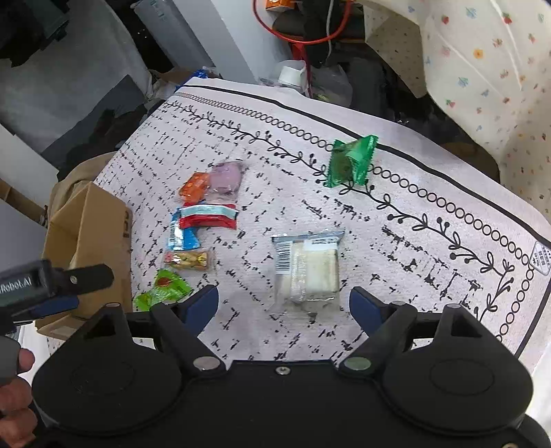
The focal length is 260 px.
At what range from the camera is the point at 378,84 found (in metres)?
0.629

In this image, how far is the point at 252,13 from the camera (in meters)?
0.635

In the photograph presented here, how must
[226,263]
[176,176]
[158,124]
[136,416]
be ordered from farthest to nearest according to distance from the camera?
[158,124] → [176,176] → [226,263] → [136,416]

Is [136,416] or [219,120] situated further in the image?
[219,120]

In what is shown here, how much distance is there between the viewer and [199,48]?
103.5cm

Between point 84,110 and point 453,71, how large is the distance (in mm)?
2086

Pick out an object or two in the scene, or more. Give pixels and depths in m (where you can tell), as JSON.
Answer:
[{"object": "floral cover", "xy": [482, 69]}, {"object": "dark green packet", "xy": [351, 162], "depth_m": 0.226}, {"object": "clear white-cake packet", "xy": [308, 269]}]

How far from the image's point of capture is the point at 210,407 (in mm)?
41

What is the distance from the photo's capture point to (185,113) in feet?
1.394

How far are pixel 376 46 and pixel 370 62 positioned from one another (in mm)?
152

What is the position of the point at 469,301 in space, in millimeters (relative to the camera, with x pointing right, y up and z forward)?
(155, -63, 166)

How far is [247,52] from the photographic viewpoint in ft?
2.370

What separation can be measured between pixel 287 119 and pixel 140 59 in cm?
186.1

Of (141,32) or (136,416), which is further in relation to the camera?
(141,32)

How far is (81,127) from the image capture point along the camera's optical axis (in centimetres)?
130.1

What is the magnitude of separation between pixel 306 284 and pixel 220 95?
1.162ft

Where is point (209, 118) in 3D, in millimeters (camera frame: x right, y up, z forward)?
(-120, 176, 382)

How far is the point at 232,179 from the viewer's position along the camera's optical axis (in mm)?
292
